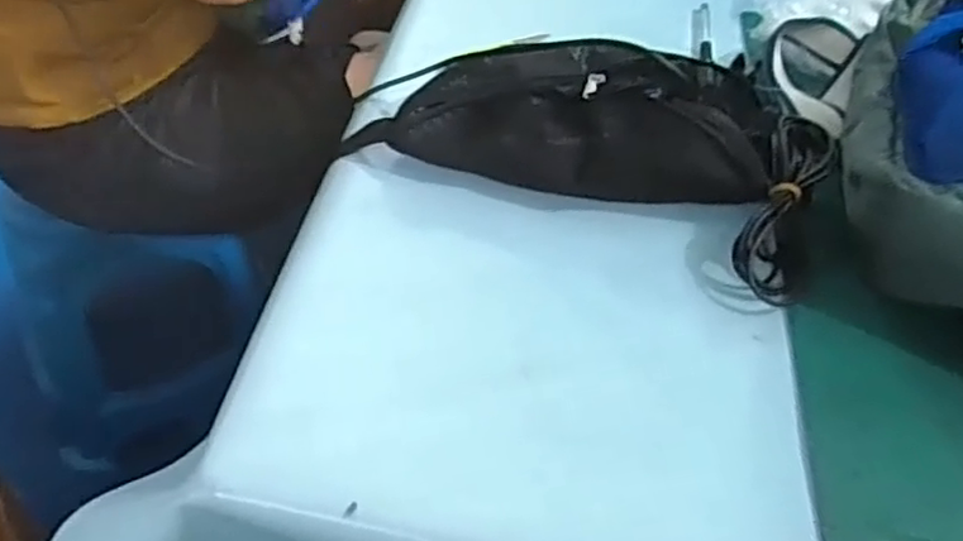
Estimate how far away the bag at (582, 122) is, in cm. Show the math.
Edge pixels: (370, 91), (771, 145)
True size ≈ 30.9 cm
Apparent size = √((771 − 370)² + (145 − 91)²) = 405 px
Focal length ≈ 820 px
Distance from the camera = focal length × true size ÷ apparent size = 820 × 30.9 ÷ 405 = 62.6 cm
